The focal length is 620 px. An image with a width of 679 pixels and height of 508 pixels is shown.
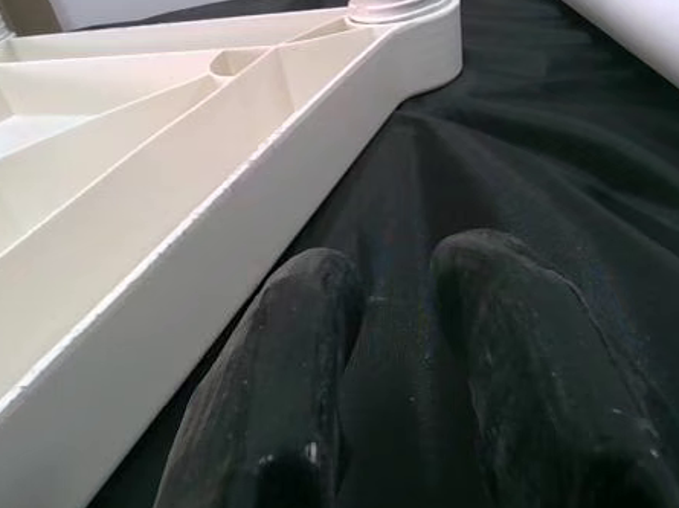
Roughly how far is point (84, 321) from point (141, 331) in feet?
0.047

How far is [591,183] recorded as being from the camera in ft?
0.603

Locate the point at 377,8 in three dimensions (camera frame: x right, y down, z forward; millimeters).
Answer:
(15, -99, 240)

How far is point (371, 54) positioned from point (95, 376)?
0.508 feet

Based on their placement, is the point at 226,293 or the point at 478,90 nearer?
the point at 226,293

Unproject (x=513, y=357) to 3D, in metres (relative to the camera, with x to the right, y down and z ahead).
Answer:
(0.019, 0.011, 0.068)

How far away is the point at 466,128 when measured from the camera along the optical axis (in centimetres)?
22.7

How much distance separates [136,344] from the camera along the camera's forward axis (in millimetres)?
134

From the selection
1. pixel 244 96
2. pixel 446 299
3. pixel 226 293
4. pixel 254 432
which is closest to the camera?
pixel 254 432

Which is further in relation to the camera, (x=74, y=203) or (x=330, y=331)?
(x=74, y=203)

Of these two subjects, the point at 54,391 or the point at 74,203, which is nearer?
the point at 54,391

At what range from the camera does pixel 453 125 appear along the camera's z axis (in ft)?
0.755

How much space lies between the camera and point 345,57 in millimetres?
245

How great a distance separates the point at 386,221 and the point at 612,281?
0.070 metres

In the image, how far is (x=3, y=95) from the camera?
0.351m

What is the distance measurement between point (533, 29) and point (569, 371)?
0.972ft

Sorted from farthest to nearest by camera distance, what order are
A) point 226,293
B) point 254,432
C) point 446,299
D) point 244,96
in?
point 244,96 > point 226,293 > point 446,299 > point 254,432

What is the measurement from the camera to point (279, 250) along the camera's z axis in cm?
18.1

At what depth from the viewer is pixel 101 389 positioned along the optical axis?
12.8 cm

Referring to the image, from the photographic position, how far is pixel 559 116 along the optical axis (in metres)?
0.217

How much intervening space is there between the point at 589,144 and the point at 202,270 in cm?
13.0

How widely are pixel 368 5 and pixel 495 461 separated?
0.692 ft

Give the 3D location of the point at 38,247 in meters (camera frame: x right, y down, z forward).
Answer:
(-0.079, -0.002, 0.162)
